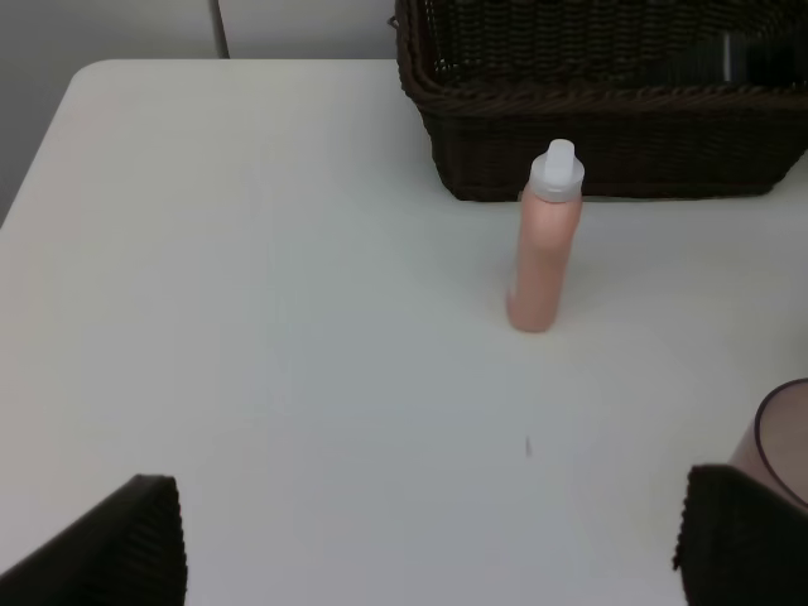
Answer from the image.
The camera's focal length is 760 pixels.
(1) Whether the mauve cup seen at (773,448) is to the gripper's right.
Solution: yep
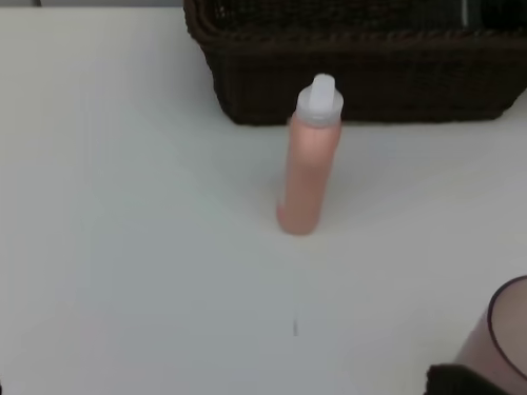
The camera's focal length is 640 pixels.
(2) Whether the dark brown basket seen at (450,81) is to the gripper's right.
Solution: yep
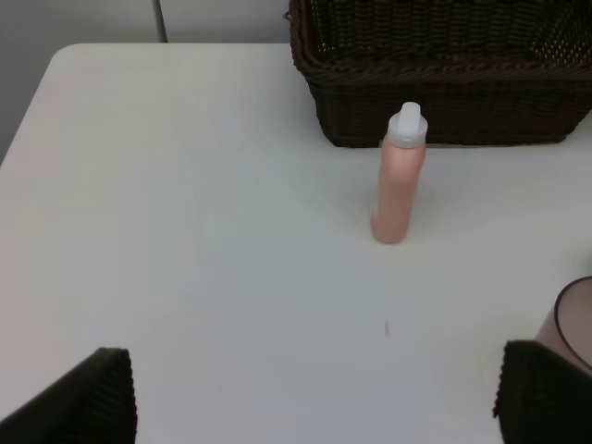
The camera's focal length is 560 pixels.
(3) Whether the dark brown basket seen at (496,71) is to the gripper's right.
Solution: yep
